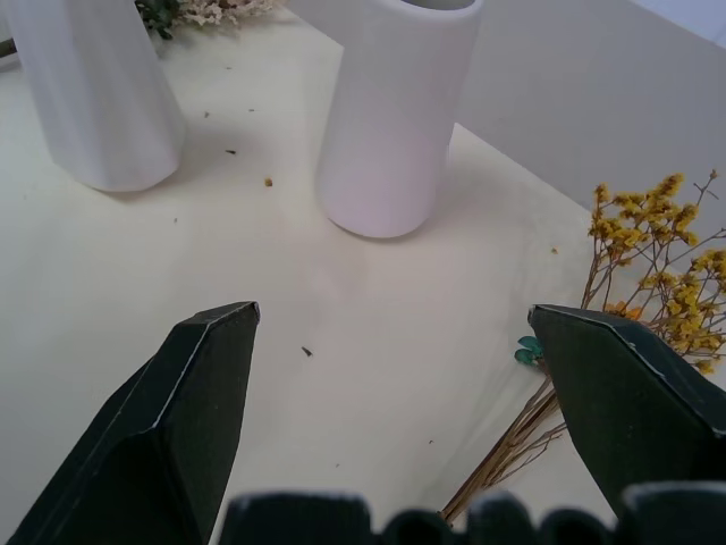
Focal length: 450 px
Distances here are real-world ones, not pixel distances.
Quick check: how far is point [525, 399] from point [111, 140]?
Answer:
272 millimeters.
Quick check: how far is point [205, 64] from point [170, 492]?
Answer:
380 millimeters.
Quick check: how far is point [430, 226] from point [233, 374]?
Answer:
251 millimeters.
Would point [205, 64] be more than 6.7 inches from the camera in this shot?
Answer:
Yep.
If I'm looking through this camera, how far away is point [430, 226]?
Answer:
319 millimeters.
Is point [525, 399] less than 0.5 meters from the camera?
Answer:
Yep.
